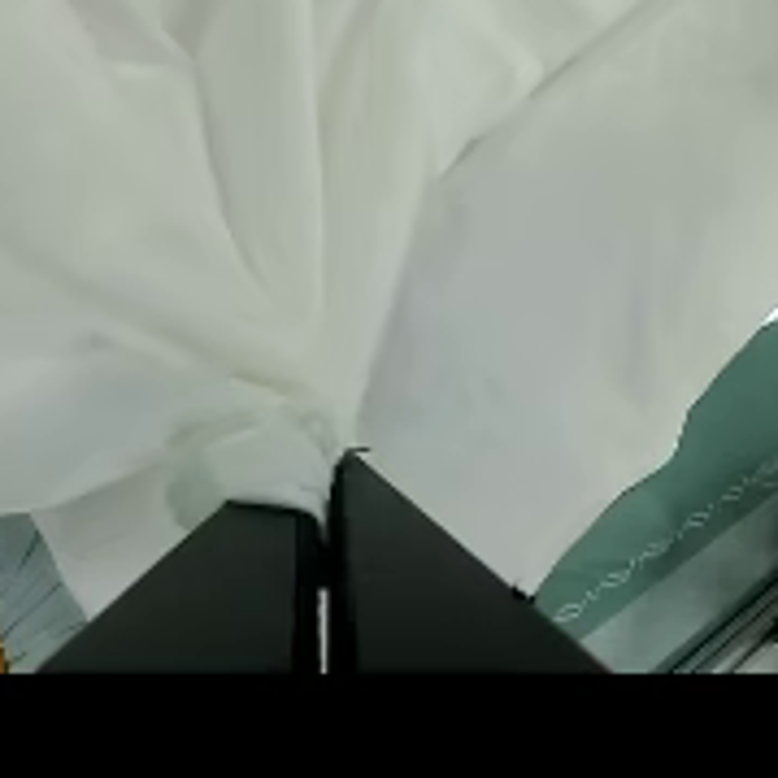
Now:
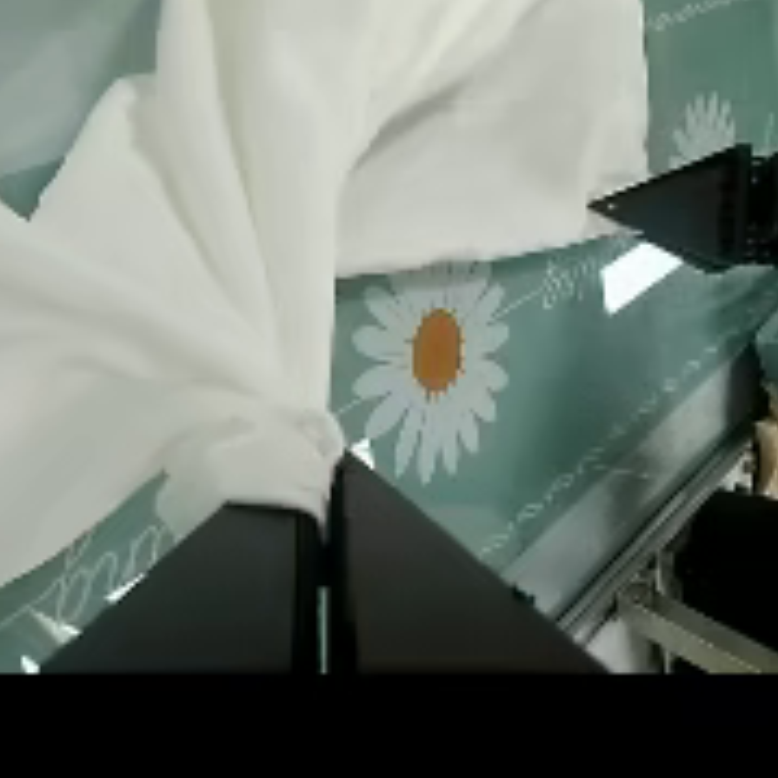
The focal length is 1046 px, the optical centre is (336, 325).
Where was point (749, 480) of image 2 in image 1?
out of view
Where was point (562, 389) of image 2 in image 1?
[740, 398]
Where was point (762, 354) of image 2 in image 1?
out of view
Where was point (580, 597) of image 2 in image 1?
[737, 616]
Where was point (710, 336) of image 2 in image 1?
out of view
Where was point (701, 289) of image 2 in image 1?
out of view
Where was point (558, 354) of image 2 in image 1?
[739, 361]
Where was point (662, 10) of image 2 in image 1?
out of view
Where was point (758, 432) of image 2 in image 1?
out of view
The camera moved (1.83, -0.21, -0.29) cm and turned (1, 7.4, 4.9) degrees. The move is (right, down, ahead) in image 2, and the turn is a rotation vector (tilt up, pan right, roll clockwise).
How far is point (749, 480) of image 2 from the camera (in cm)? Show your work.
In image 1: out of view, so can't triangulate
Estimated depth ≈ 74.7 cm
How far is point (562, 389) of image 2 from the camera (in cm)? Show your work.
In image 1: (740, 398)
Lens distortion: small
Corrected for the turn = (740, 398) rotated by (-1, -7.4, -4.9) degrees = (597, 385)
Parallax in x = 597 - 562 = 35 px
Pixels from centre = 597 - 336 = 261 px
Depth = (focal length × move right - pixels from centre × move ahead) / parallax = (1046 × 1.83 - 261 × (-0.29)) / 35 = (1914.18 - (-75.69)) / 35 = 1989.87 / 35 = 56.9 cm
